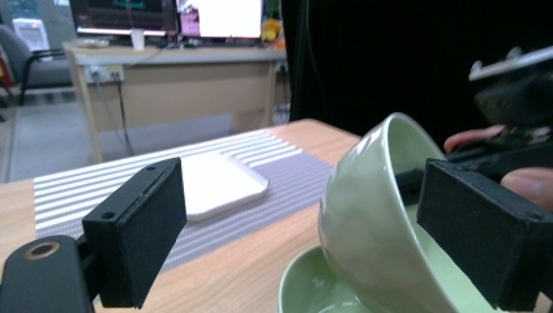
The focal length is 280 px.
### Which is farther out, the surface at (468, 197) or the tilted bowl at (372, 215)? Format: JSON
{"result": "tilted bowl at (372, 215)"}

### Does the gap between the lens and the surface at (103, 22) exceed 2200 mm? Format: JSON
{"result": false}

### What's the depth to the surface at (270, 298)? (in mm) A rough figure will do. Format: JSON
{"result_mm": 275}

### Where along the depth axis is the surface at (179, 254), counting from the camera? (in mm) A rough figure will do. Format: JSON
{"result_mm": 317}

